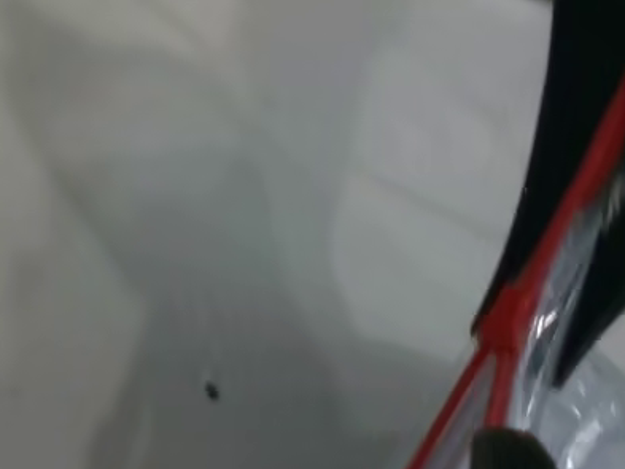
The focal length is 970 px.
The estimated depth of pixel (128, 250) from the camera is 27.6 centimetres.
The camera depth at pixel (415, 24) is 40.5 centimetres.
Pixel (65, 5) is at a depth of 29.4 centimetres.
